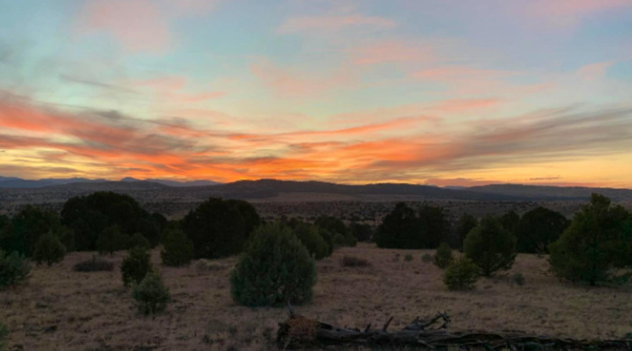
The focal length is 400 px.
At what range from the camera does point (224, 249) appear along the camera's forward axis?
32.4 metres

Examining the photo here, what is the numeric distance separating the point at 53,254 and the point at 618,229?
30766 millimetres

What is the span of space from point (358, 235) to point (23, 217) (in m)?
38.5

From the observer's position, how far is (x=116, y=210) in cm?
3950

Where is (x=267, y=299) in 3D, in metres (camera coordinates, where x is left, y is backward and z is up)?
(1.71, -14.00, -4.37)

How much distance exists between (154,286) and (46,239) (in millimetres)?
15679

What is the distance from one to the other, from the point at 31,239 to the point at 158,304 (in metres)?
21.0

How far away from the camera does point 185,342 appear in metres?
9.47

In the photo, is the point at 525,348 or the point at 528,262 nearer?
the point at 525,348

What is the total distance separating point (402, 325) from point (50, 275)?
18773mm

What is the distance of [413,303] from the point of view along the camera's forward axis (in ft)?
48.8

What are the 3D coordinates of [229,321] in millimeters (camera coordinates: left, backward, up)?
(2514, -11562, -4266)

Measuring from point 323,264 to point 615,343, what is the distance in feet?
64.5

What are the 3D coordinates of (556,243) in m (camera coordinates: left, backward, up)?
(-12.28, -20.22, -3.46)

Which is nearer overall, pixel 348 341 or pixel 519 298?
pixel 348 341

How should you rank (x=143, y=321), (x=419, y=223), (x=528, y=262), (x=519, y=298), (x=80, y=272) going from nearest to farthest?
(x=143, y=321), (x=519, y=298), (x=80, y=272), (x=528, y=262), (x=419, y=223)

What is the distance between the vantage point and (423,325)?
909cm

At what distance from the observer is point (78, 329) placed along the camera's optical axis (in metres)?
10.7

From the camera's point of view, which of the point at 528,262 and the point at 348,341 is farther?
the point at 528,262

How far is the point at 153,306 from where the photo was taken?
12602 millimetres

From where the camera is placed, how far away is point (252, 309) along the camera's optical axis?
1355cm

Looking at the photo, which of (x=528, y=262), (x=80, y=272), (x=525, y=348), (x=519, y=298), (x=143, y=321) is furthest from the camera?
(x=528, y=262)

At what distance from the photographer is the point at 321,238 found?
2923 cm
